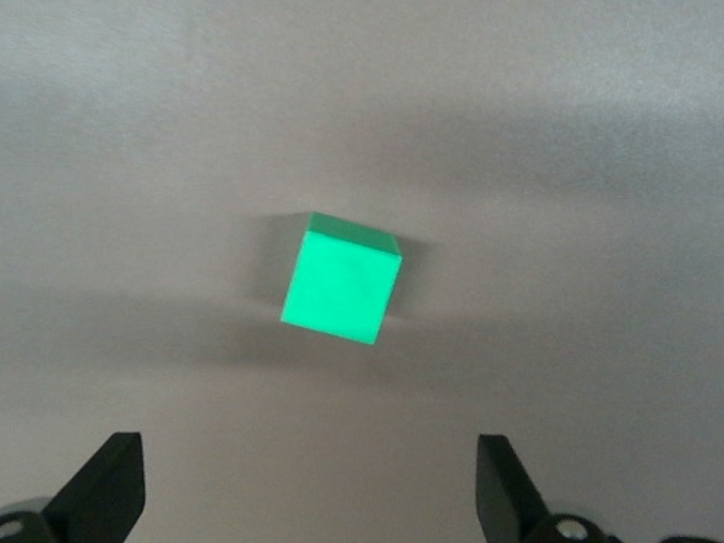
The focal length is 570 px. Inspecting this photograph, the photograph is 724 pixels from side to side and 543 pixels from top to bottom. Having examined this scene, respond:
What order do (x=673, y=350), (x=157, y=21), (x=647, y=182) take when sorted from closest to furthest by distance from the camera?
(x=157, y=21)
(x=647, y=182)
(x=673, y=350)

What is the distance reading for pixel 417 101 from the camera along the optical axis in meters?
0.22

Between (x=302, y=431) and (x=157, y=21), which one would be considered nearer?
(x=157, y=21)

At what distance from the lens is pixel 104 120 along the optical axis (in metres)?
0.22

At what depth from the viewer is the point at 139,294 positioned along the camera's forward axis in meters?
0.24

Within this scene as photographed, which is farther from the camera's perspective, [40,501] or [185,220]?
[40,501]

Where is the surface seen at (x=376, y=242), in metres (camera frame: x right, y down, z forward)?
(0.005, -0.011, 0.218)

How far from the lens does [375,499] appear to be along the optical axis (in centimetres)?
27.4

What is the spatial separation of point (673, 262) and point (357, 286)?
13.7 cm

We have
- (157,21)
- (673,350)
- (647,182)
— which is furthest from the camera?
(673,350)

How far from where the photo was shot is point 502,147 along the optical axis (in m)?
0.23

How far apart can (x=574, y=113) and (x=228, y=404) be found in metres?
0.19

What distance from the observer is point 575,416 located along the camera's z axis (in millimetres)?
263

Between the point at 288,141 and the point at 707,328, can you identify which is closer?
the point at 288,141

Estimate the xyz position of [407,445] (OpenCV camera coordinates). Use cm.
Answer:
(2.1, 8.1, 26.6)

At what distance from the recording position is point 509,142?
227 millimetres

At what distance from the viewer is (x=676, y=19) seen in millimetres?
214

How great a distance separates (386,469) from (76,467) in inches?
5.81

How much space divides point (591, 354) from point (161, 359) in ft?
0.63

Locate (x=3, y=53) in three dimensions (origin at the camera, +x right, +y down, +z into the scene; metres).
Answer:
(-0.139, -0.085, 0.212)

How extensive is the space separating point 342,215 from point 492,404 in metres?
0.11

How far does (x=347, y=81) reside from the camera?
21.8 cm

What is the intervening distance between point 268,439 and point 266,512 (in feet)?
0.13
